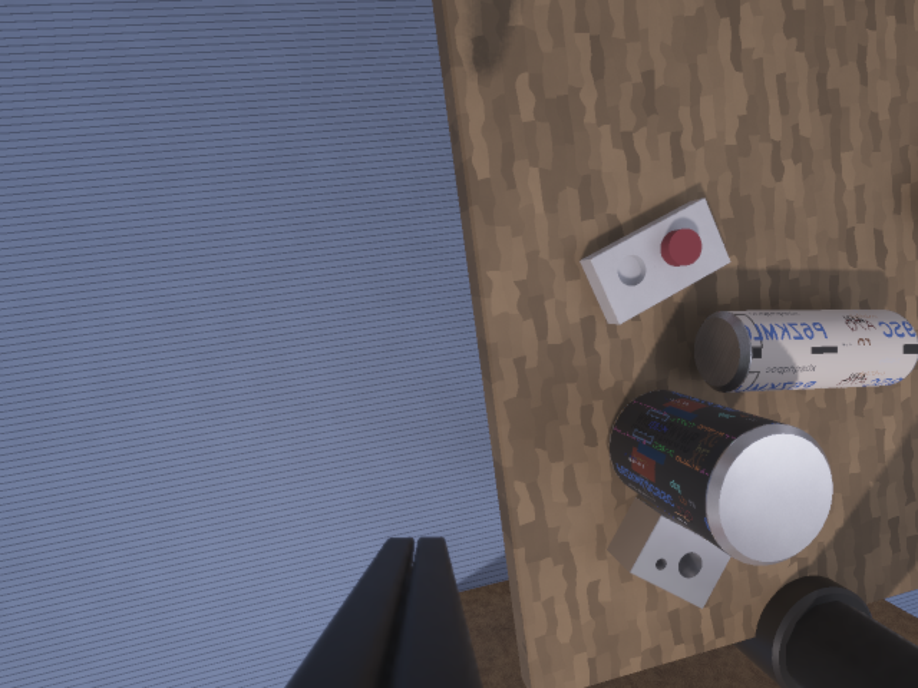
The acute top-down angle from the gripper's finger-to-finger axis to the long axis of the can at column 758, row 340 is 1°.
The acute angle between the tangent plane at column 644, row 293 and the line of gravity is 89°.
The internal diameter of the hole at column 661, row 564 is 0.3 inches.
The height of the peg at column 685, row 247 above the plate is 0.4 inches.
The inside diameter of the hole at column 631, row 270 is 0.8 inches.
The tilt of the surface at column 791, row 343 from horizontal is 16°.
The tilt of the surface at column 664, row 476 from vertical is 0°.
